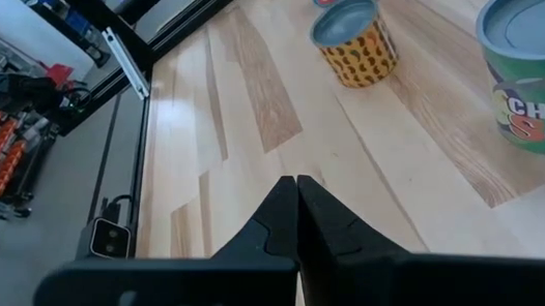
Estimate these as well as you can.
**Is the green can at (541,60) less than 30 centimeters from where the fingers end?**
Yes.

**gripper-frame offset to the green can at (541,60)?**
11.7 centimeters right / 3.4 centimeters up / 5.8 centimeters forward.

